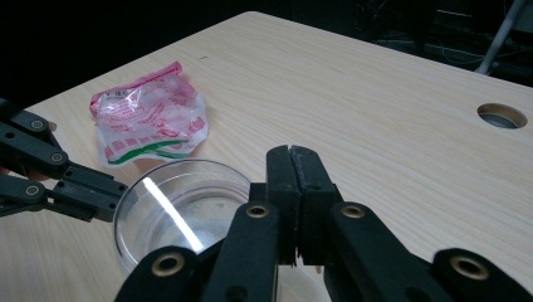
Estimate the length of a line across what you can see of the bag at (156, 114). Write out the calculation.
Real span ≈ 12.9 cm
Endpoints: (96, 128), (204, 104)
Span in pixels = sqrt((204 - 96)^2 + (128 - 104)^2) = 111 px
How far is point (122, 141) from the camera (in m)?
0.289
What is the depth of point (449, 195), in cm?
26.2
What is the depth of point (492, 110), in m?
0.351
